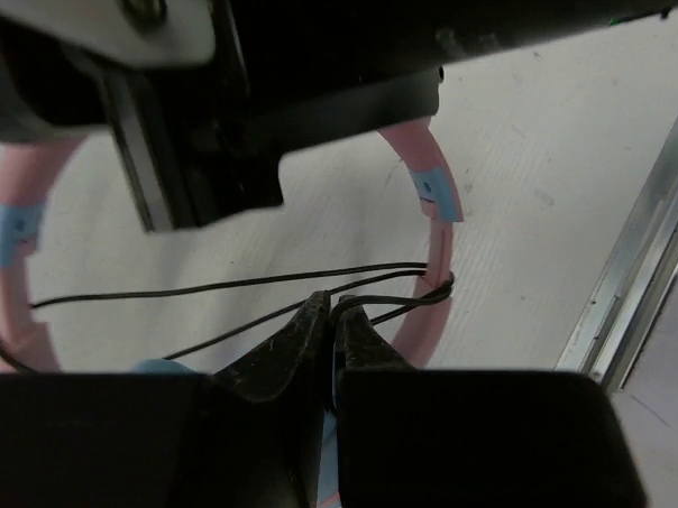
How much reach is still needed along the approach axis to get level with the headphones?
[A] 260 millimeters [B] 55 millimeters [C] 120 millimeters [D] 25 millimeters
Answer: D
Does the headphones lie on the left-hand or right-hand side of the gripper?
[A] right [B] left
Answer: B
